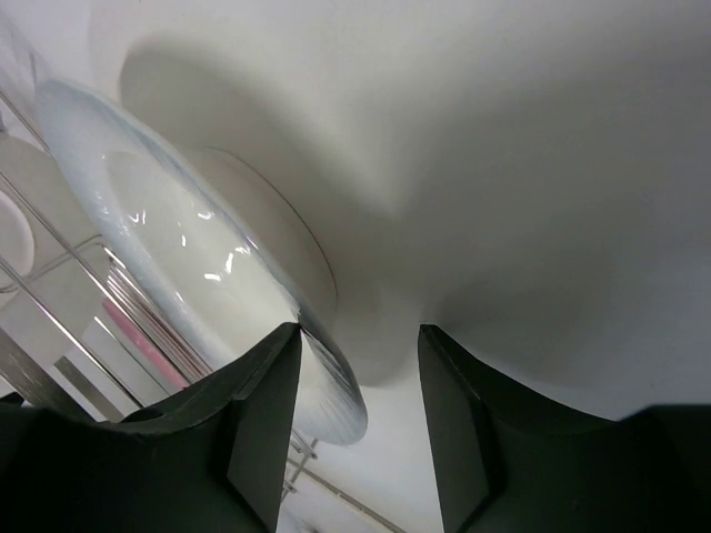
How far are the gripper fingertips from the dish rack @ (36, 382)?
17.1 cm

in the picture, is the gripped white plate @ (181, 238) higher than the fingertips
yes

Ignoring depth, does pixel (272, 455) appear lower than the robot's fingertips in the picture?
yes

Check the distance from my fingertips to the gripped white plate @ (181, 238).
10.4 cm

